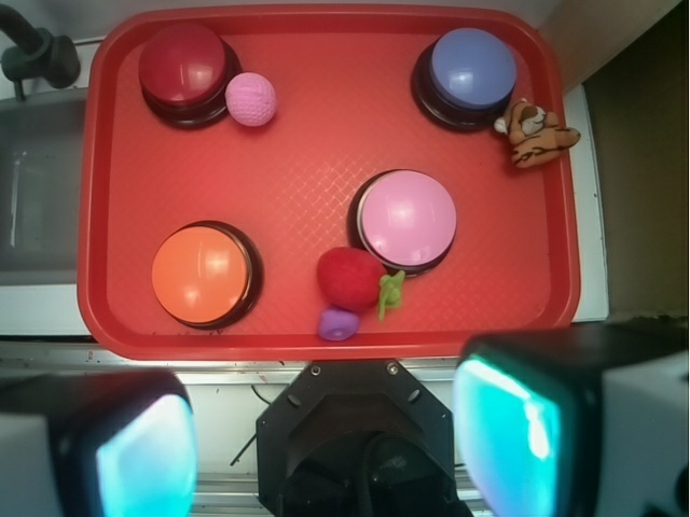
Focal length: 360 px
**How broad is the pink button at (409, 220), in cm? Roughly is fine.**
8 cm.

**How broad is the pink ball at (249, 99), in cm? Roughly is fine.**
4 cm.

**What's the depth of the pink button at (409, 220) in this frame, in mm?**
261 mm.

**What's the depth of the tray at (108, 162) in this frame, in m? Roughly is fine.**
0.29 m.

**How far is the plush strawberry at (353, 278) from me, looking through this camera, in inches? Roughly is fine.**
10 in.

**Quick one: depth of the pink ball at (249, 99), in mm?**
261 mm.

